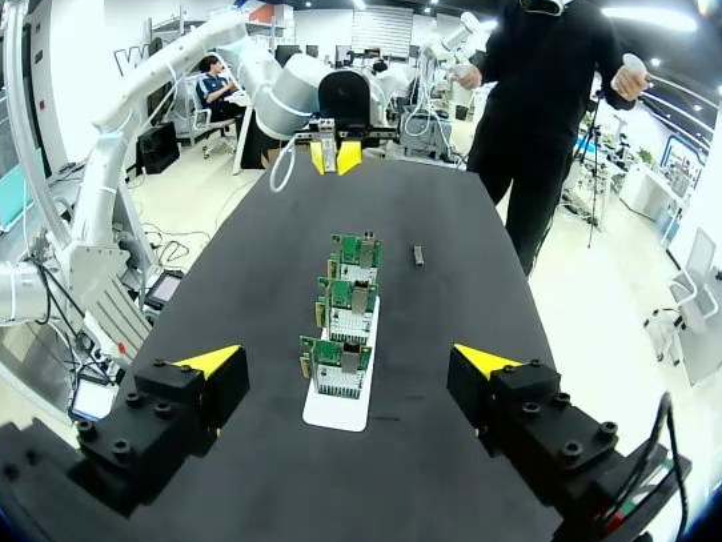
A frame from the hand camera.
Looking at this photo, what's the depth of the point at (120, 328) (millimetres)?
553 mm
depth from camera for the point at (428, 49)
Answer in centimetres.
182.3 cm
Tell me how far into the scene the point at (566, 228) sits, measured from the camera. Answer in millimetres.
2148 mm
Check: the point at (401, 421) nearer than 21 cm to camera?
No
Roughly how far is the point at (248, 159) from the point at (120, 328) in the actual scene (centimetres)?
233.8 cm
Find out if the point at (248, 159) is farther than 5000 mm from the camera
No
